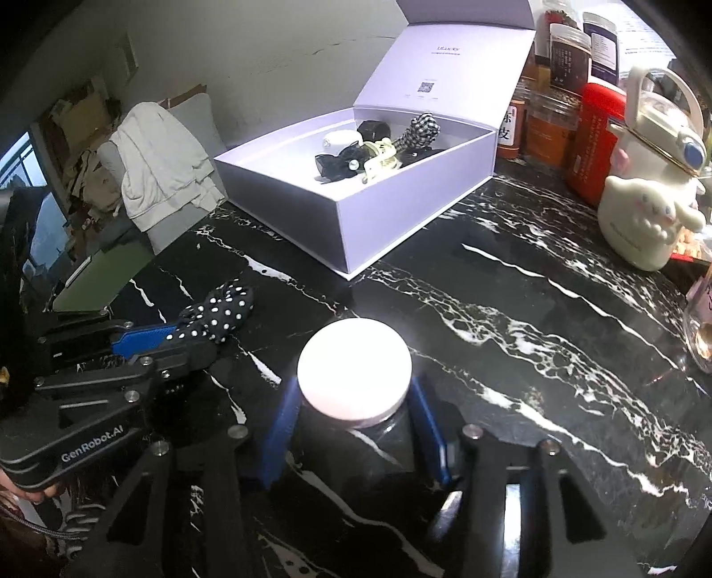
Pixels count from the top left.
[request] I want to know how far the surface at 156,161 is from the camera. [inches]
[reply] It's 23.1 inches away.
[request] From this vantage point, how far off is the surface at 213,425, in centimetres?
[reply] Its depth is about 12.6 centimetres.
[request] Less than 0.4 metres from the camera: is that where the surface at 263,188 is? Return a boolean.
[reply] true
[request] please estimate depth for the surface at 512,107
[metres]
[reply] Depth: 0.238 metres.
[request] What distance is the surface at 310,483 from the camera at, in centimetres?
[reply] The depth is 10.4 centimetres.
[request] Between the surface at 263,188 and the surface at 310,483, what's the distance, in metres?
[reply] ~0.206 metres
